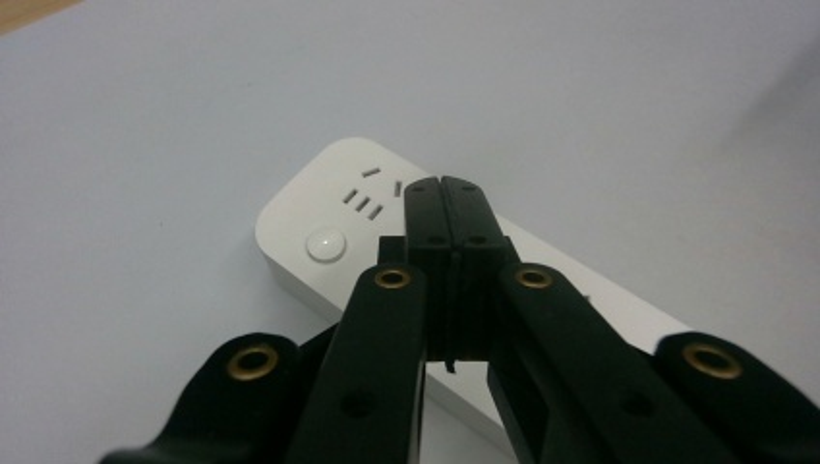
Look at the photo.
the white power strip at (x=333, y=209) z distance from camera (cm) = 17
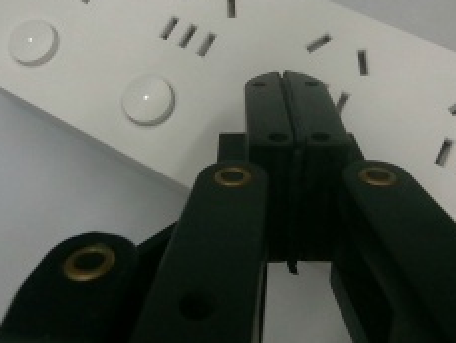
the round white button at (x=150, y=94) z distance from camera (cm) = 12
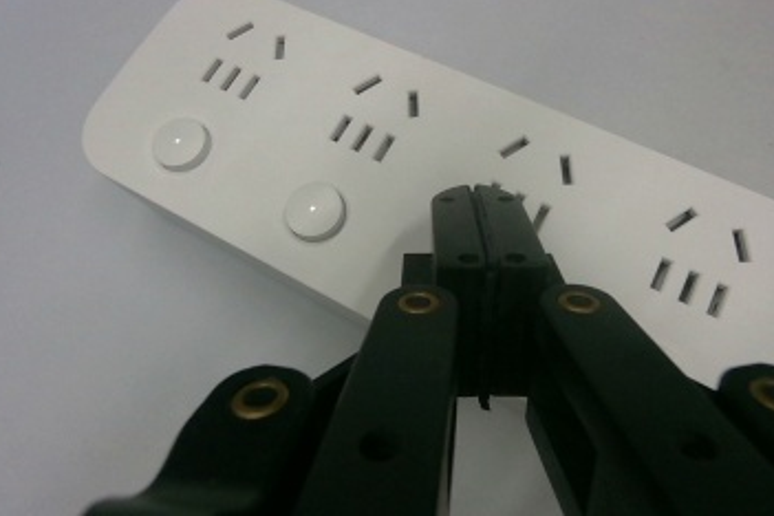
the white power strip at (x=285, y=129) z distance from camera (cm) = 12
